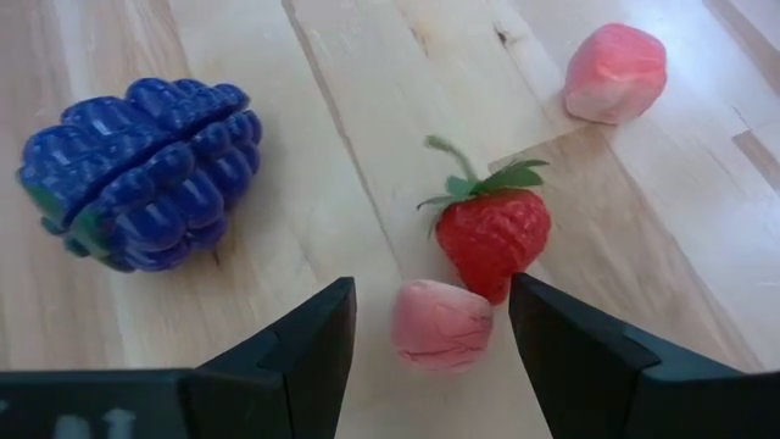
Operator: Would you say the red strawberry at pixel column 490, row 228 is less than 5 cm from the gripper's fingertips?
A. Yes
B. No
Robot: A.
